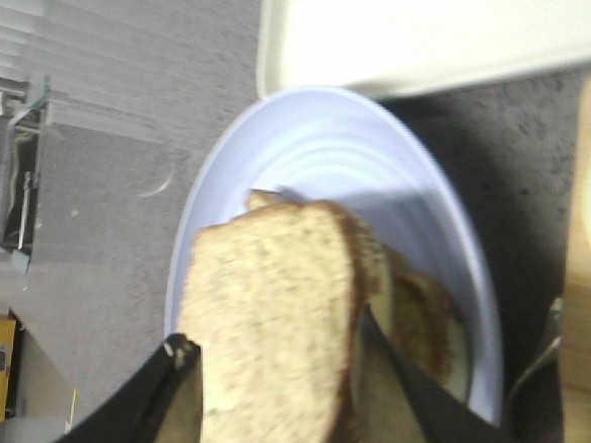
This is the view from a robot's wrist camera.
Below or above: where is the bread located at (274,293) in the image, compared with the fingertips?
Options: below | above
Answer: above
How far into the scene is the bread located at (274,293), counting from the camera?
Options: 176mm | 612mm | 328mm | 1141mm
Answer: 176mm
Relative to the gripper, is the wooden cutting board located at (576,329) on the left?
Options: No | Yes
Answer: No
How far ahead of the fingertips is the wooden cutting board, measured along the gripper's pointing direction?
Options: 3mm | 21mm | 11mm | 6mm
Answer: 21mm
